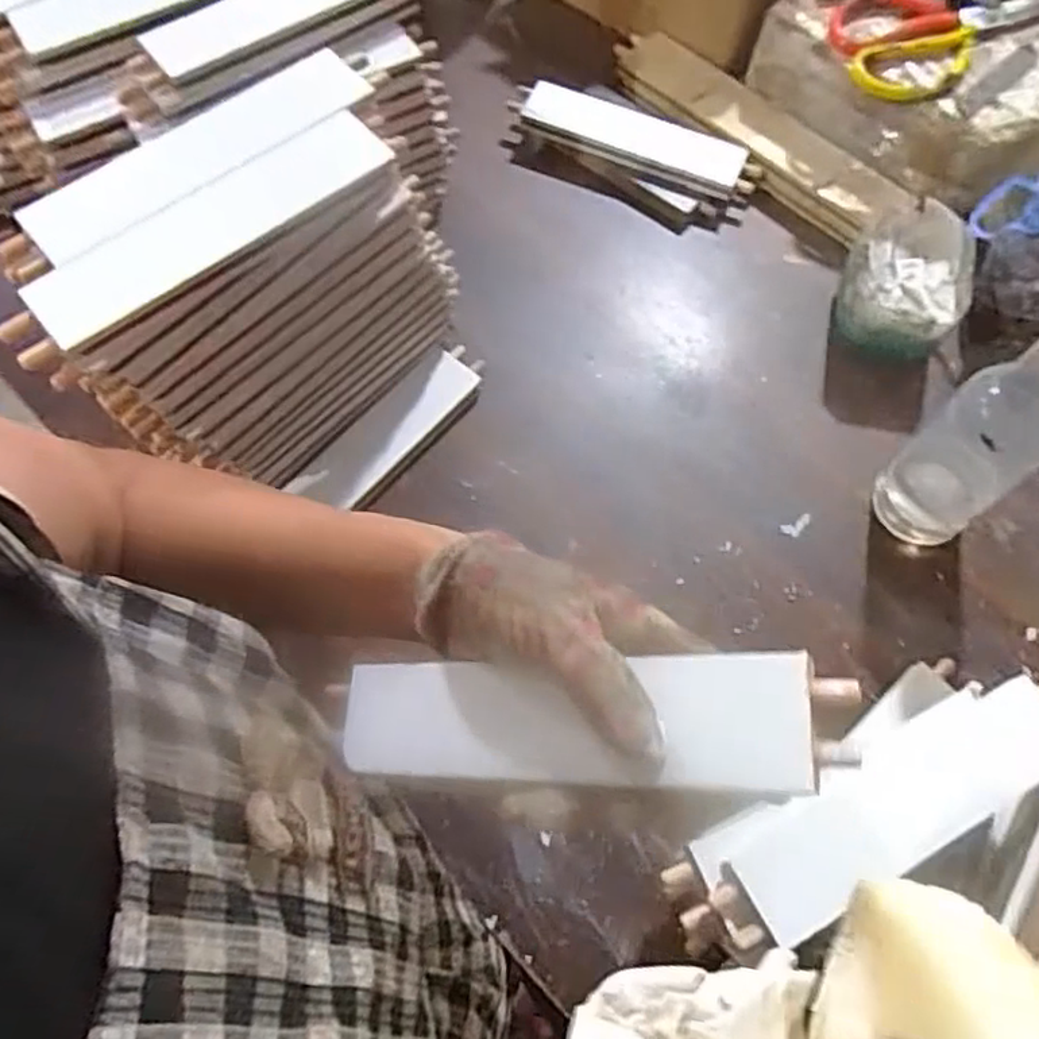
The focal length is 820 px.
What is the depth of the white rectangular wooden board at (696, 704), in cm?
31.1
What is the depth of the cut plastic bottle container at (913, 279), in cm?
63.7
